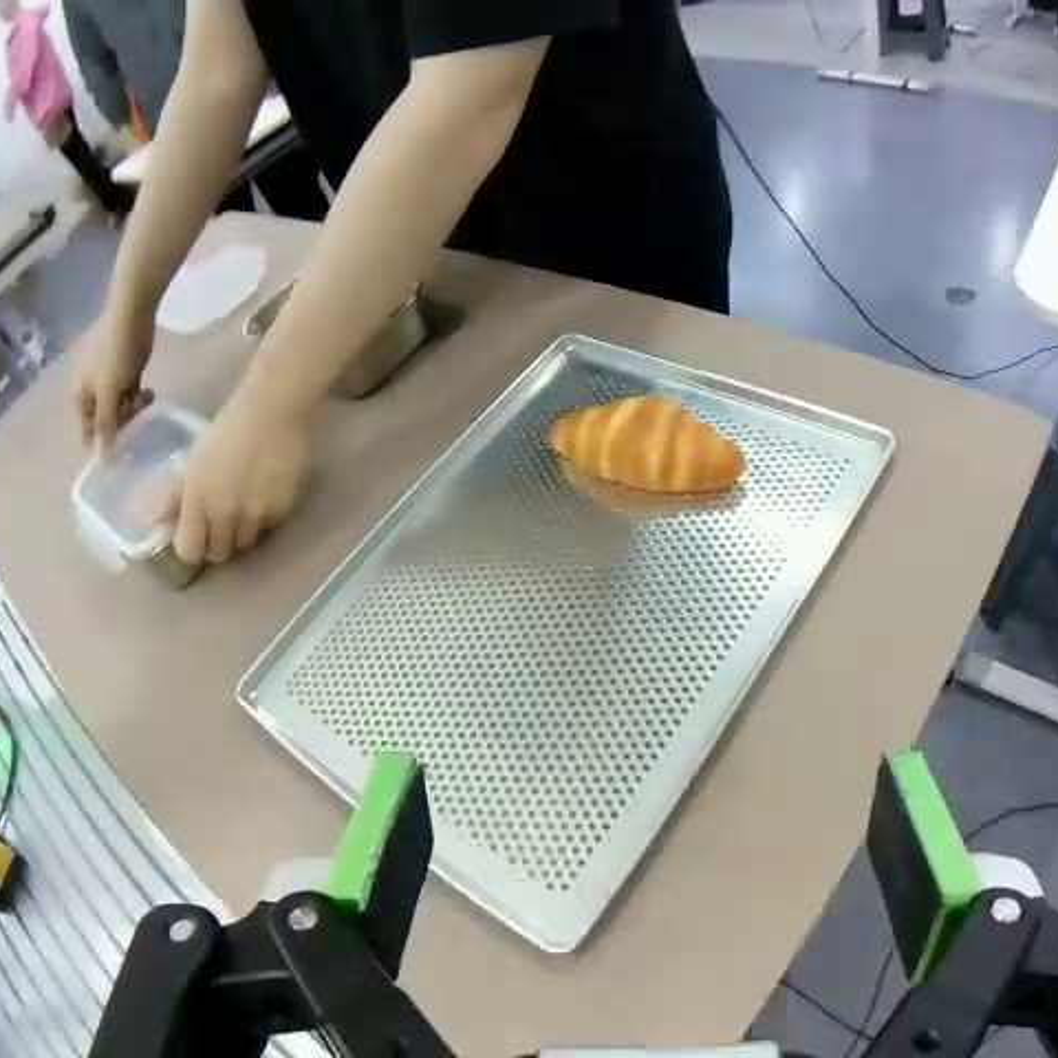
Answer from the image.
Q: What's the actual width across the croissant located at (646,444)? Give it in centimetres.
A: roughly 6.8 centimetres
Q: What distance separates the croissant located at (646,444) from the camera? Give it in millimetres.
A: roughly 535 millimetres
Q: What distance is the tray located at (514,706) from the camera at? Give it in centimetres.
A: roughly 47.9 centimetres
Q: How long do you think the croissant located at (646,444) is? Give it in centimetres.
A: roughly 13.6 centimetres
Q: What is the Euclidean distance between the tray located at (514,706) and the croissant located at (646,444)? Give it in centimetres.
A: roughly 19.4 centimetres
